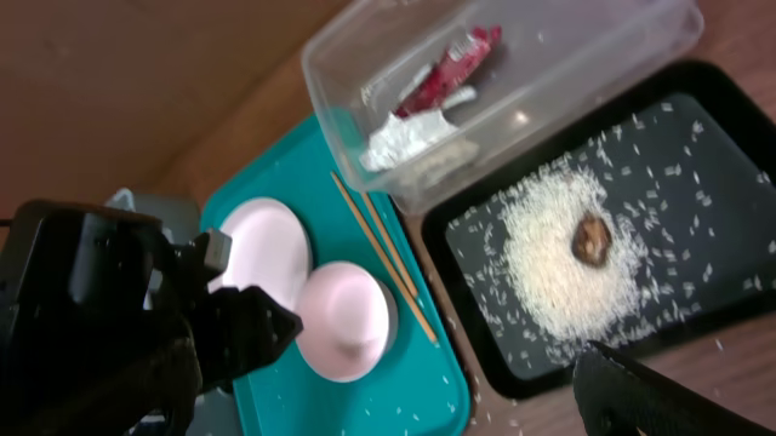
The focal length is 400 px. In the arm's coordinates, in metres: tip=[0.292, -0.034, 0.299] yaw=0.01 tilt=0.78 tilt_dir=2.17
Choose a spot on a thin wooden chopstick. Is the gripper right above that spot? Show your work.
Thin wooden chopstick: at (365, 225)
Going straight down, the gripper lands at: (544, 314)
Gap right in the picture: about -0.191 m
Gap up in the picture: about 0.095 m
Picture right, in the arm's axes = (cos(yaw), sin(yaw)) = (cos(0.01), sin(0.01)) = (1.000, 0.010)
Picture up, in the arm's axes = (-sin(yaw), cos(yaw)) = (-0.010, 1.000)
Move = gap right * picture right + gap up * picture up = -0.191 * (1.000, 0.010) + 0.095 * (-0.010, 1.000) = (-0.192, 0.093) m
Target = tip + move = (0.292, -0.034) + (-0.192, 0.093) = (0.100, 0.059) m
Length of the move = sqrt((-0.192)^2 + 0.093^2) = 0.213 m
Lined up (within 0.02 m)? 0.213 >= 0.02, so no
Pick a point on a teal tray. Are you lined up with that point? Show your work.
Teal tray: at (408, 400)
Going straight down, the gripper lands at: (544, 314)
Gap right in the picture: about -0.138 m
Gap up in the picture: about -0.091 m
Picture right, in the arm's axes = (cos(yaw), sin(yaw)) = (cos(0.01), sin(0.01)) = (1.000, 0.010)
Picture up, in the arm's axes = (-sin(yaw), cos(yaw)) = (-0.010, 1.000)
Move = gap right * picture right + gap up * picture up = -0.138 * (1.000, 0.010) + (-0.091) * (-0.010, 1.000) = (-0.137, -0.092) m
Target = tip + move = (0.292, -0.034) + (-0.137, -0.092) = (0.155, -0.126) m
Length of the move = sqrt((-0.137)^2 + (-0.092)^2) = 0.165 m
Lined up (within 0.02 m)? 0.165 >= 0.02, so no
